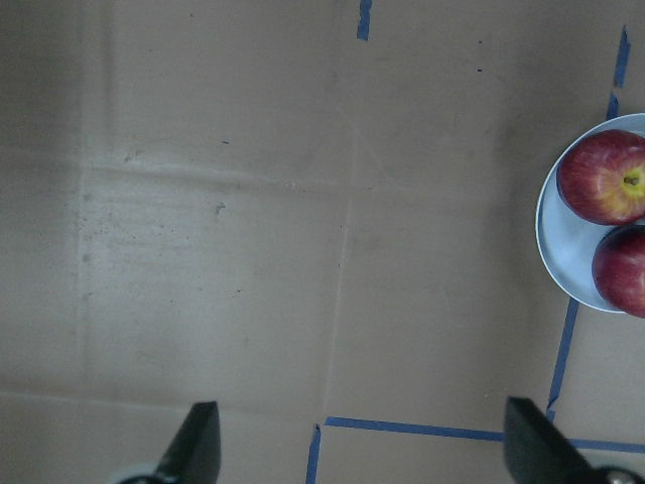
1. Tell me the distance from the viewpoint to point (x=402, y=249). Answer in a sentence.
The camera is separated from point (x=402, y=249) by 45.1 cm.
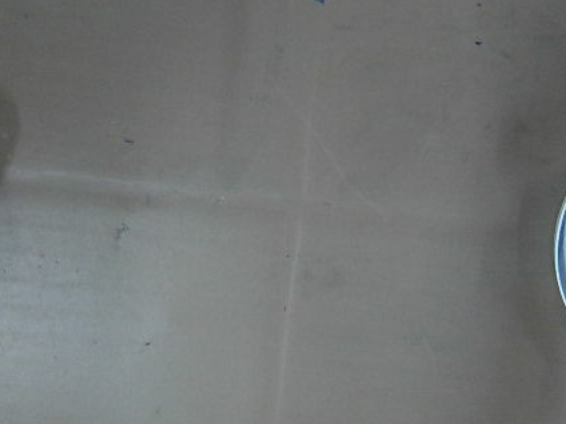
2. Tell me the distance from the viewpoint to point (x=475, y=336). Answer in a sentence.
The camera is separated from point (x=475, y=336) by 44.2 cm.
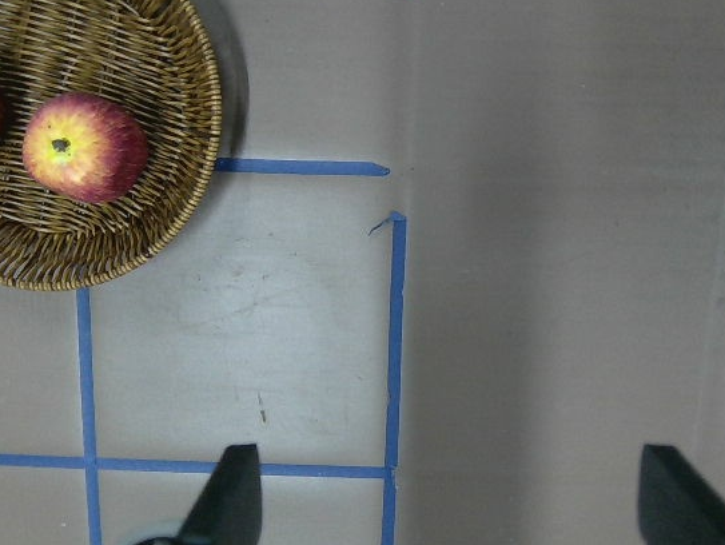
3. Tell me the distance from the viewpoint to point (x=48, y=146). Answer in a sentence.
The camera is separated from point (x=48, y=146) by 38.1 cm.
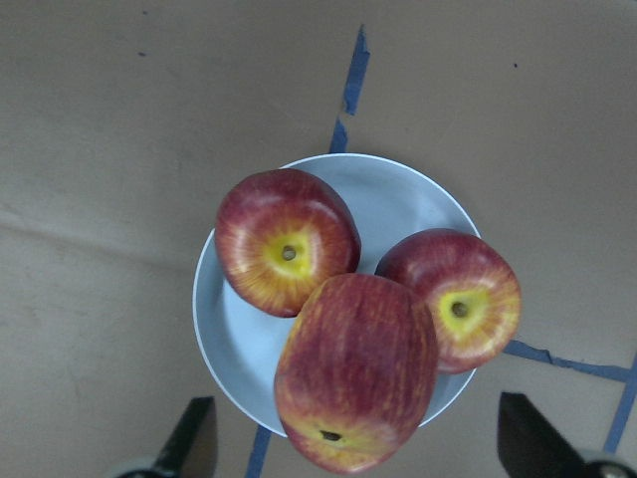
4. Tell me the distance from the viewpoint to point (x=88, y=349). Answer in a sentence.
The camera is separated from point (x=88, y=349) by 29.7 cm.
